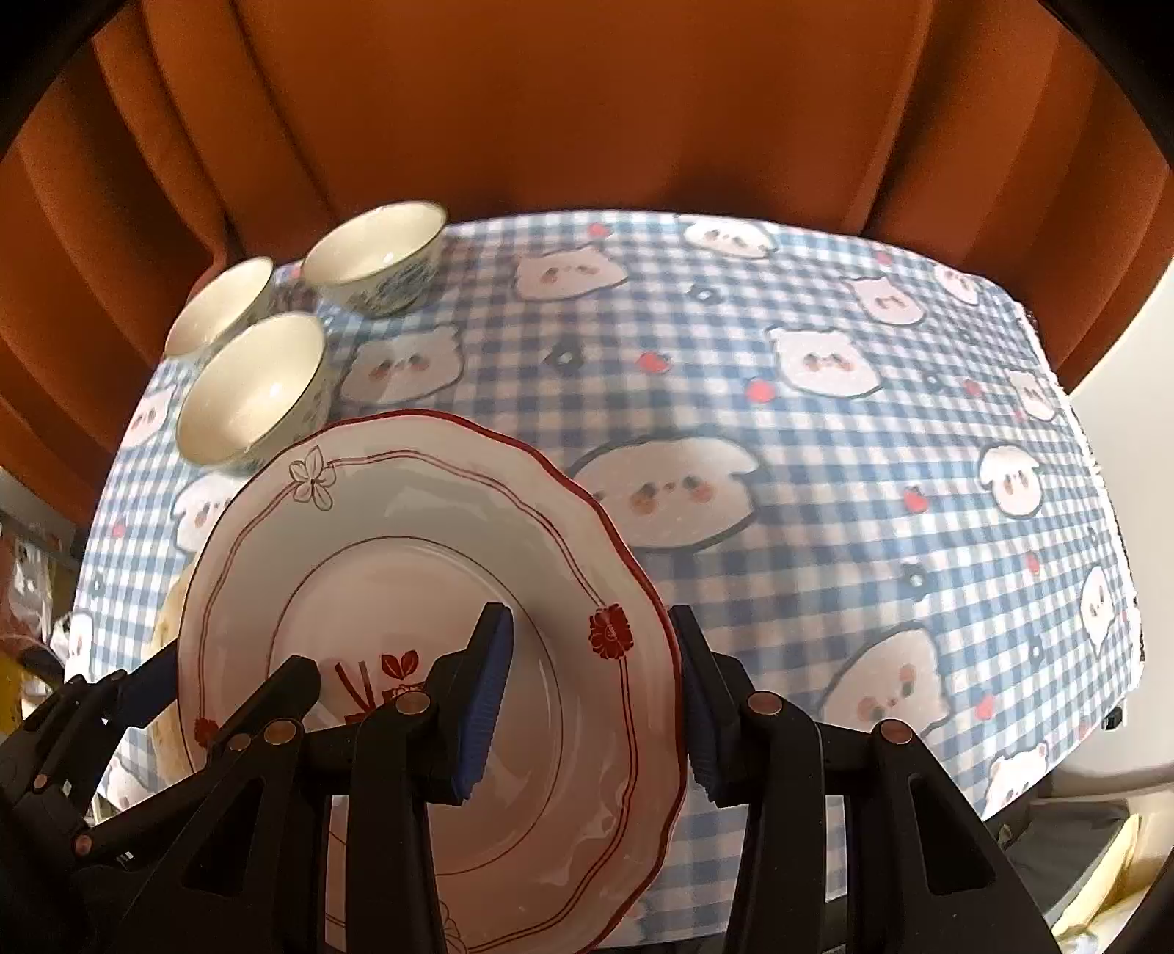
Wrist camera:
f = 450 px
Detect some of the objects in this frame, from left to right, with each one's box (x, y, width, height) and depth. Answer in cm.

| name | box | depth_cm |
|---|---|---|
| blue checkered tablecloth | [76, 212, 1066, 731] | 27.3 |
| cream bowl | [176, 312, 156, 162] | 26.0 |
| cream bowl | [302, 201, 145, 117] | 33.1 |

